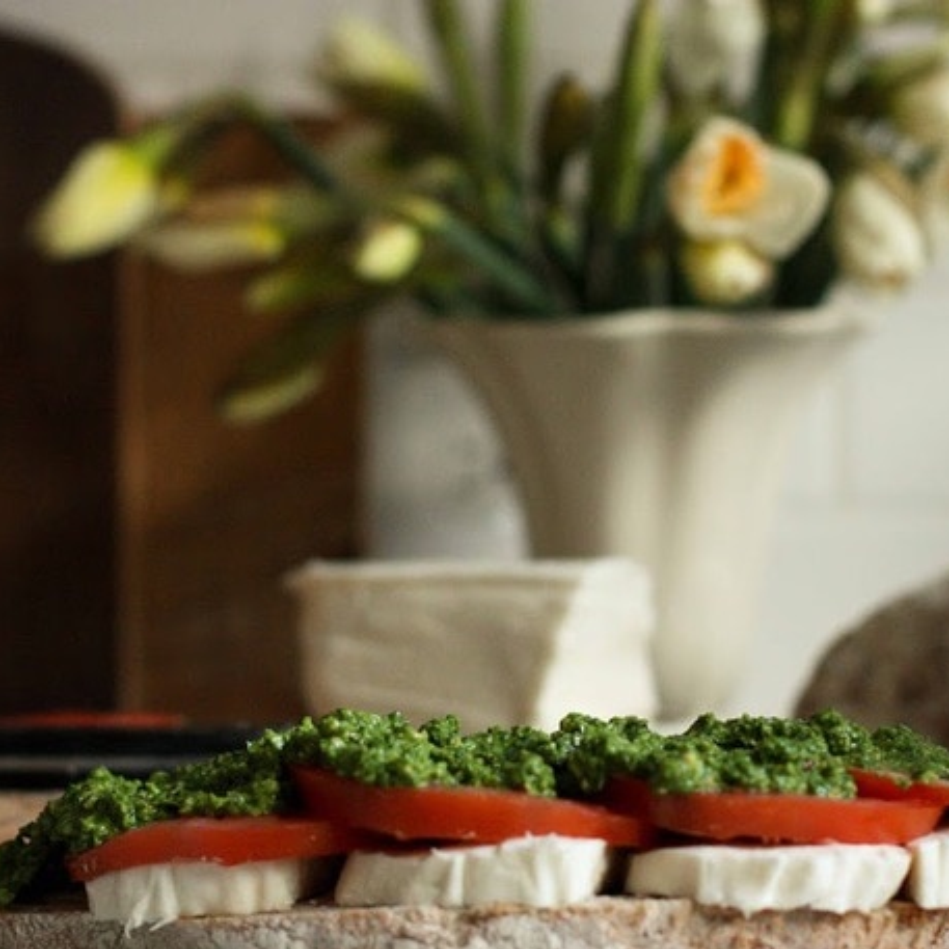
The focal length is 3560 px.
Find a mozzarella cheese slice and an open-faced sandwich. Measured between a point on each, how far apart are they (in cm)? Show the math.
Mozzarella cheese slice: pixel (773, 875), depth ≈ 68.5 cm
Open-faced sandwich: pixel (538, 871), depth ≈ 68.7 cm
Difference across the image ≈ 4.5 cm
Depth difference = 68.7 - 68.5 = 0.2 cm
Straight-line distance = √(difference across the image² + depth difference²) = √(4.5² + 0.2²) = 4.5 cm
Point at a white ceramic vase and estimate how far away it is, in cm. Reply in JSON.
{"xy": [661, 457], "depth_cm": 114.7}
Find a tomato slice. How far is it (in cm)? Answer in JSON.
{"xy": [462, 812], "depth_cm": 68.8}
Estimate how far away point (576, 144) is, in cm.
117.9
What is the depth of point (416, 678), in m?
1.023
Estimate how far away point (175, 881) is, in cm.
70.9
